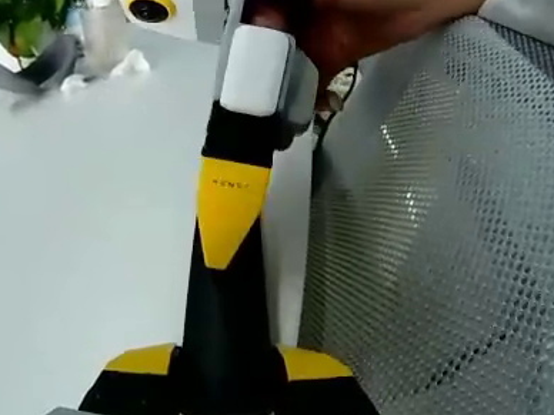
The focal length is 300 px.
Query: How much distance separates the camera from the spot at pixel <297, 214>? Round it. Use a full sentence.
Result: Relative to the camera, the spot at pixel <297, 214> sits at a depth of 20 cm.
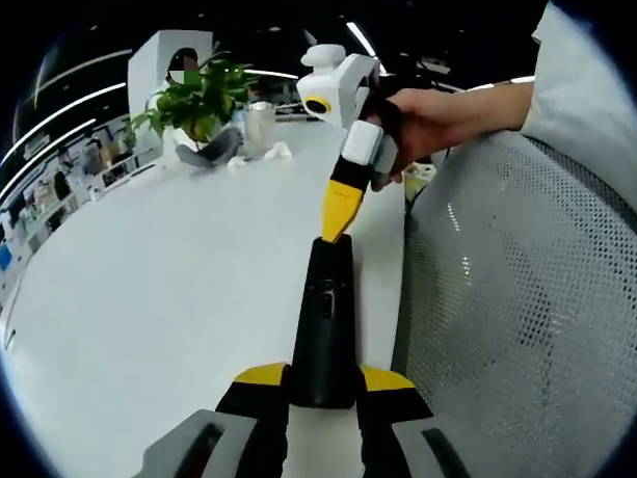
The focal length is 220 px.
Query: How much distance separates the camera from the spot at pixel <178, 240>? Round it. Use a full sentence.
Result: Relative to the camera, the spot at pixel <178, 240> sits at a depth of 24 cm.
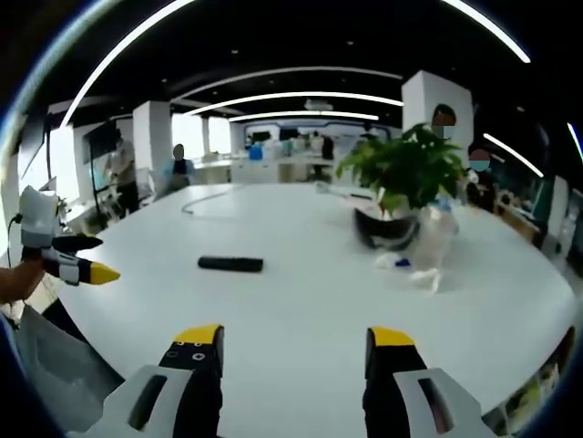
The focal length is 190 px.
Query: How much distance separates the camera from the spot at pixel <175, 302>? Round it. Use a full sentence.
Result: Relative to the camera, the spot at pixel <175, 302> sits at a depth of 29 cm.
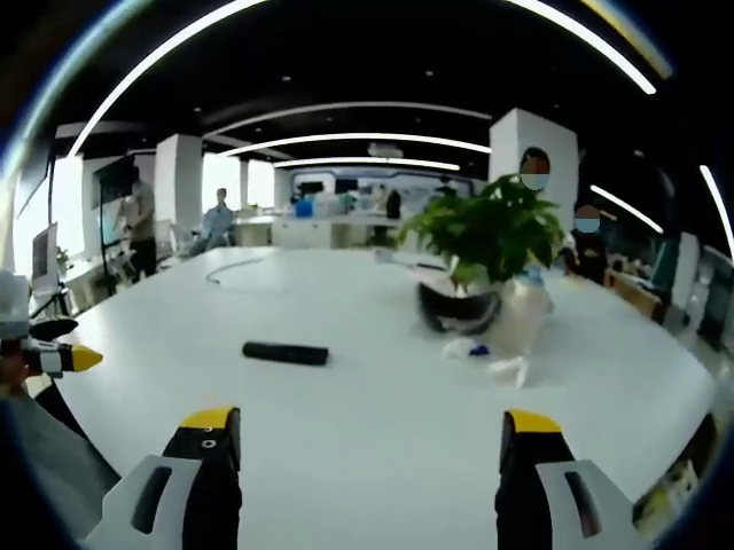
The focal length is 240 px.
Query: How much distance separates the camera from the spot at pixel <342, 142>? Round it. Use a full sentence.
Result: Relative to the camera, the spot at pixel <342, 142> sits at a depth of 501 cm.
